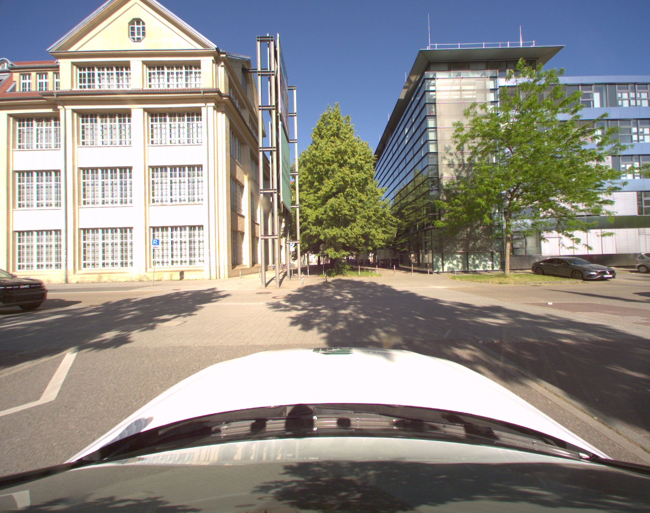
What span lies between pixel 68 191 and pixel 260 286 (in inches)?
788

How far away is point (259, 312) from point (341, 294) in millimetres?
4469

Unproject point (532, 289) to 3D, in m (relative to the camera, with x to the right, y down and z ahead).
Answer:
(9.85, 1.67, 11.82)

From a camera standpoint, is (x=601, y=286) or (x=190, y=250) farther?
(x=190, y=250)

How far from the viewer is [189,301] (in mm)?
9973

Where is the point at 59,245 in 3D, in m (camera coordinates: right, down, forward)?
(-24.04, -0.86, 21.66)

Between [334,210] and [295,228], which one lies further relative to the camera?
[295,228]

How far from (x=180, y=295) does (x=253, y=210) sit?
21.9m

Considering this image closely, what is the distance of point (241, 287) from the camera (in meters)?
15.0

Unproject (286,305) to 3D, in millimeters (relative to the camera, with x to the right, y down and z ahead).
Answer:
(-1500, 1726, 8475)

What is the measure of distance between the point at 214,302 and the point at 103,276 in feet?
59.7

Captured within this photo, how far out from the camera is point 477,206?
17.8 metres

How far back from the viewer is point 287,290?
12.9 metres

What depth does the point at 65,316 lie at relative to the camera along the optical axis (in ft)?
23.9

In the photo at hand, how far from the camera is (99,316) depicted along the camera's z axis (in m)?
7.18

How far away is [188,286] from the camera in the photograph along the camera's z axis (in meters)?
16.2

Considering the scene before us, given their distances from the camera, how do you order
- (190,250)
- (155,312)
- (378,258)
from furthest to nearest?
(378,258), (190,250), (155,312)

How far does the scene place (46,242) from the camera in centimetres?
2169

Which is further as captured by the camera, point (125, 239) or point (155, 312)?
point (125, 239)

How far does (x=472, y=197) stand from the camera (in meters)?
15.9

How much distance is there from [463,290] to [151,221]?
2426 cm

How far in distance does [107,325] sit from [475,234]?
2366 cm

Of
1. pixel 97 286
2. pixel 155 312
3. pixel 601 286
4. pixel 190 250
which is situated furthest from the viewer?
pixel 190 250
